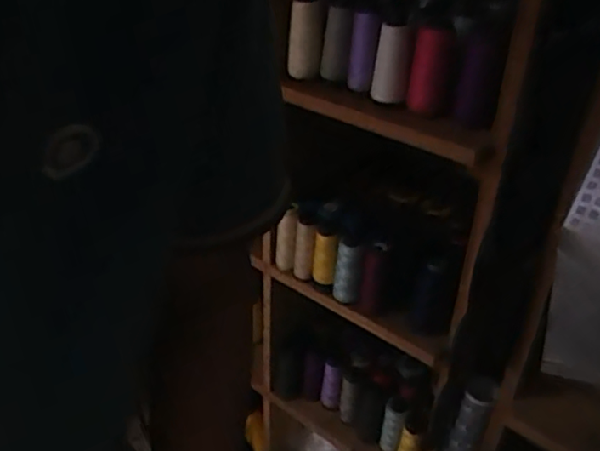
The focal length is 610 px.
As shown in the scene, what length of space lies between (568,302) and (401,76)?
33.4 centimetres

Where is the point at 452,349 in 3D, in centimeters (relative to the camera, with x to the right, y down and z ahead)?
(22.2, 18.0, 88.6)

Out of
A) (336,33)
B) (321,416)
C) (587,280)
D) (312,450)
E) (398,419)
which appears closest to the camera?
(587,280)

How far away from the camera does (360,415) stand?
1.066m

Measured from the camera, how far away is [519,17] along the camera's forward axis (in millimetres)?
606

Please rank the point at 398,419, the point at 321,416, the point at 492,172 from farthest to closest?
the point at 321,416 > the point at 398,419 > the point at 492,172

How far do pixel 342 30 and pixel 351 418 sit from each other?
0.674 meters

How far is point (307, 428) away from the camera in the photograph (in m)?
1.143

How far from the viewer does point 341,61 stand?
792 mm

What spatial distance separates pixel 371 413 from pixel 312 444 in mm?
263

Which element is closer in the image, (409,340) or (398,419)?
(409,340)

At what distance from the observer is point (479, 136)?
703 mm

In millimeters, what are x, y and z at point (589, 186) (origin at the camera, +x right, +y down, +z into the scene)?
(273, -36, 574)

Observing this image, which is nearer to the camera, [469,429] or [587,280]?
[587,280]

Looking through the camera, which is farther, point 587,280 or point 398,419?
point 398,419

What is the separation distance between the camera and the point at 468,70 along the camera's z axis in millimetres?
698

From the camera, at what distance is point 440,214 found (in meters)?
0.956

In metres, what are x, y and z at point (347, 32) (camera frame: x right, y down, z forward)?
(0.060, -0.244, 0.772)

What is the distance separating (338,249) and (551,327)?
0.371m

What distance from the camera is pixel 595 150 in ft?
1.890

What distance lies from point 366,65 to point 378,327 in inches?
15.11

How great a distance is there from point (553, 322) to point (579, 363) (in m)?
0.042

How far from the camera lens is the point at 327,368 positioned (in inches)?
43.56
